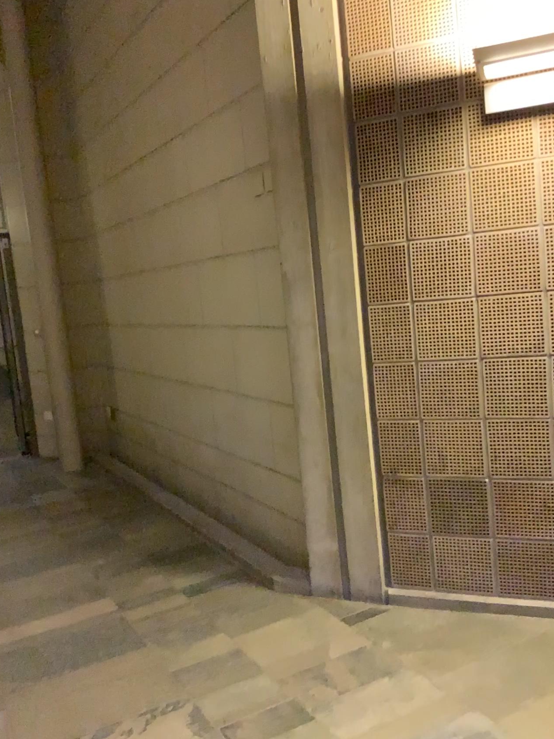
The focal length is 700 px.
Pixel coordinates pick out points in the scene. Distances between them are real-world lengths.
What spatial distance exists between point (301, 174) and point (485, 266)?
2.80 feet

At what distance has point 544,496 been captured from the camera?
9.38ft

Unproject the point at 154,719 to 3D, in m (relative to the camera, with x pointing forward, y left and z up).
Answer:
(2.43, 0.42, -1.20)

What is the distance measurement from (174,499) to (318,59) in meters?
3.11

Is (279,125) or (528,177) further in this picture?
(279,125)

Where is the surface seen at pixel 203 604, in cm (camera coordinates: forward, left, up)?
(327, 34, -109)

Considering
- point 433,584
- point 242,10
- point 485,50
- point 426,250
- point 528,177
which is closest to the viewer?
point 485,50

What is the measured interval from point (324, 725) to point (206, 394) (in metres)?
2.47

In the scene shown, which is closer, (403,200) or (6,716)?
(6,716)

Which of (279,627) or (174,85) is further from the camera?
(174,85)

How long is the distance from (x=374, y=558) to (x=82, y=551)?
1813 mm

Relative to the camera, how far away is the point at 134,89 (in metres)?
4.87

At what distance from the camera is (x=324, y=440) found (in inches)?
124

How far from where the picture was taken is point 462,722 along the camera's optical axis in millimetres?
2274

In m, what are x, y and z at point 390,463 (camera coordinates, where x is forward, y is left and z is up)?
(3.07, -0.49, -0.41)

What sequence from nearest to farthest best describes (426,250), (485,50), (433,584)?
1. (485,50)
2. (426,250)
3. (433,584)

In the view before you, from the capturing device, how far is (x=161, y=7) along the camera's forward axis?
14.1 ft

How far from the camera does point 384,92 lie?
2832 mm

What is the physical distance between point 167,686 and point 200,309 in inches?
92.5

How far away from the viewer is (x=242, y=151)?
11.8 feet

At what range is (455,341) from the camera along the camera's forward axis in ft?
9.51

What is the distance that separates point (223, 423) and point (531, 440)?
6.56 ft

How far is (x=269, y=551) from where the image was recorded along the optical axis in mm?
3926
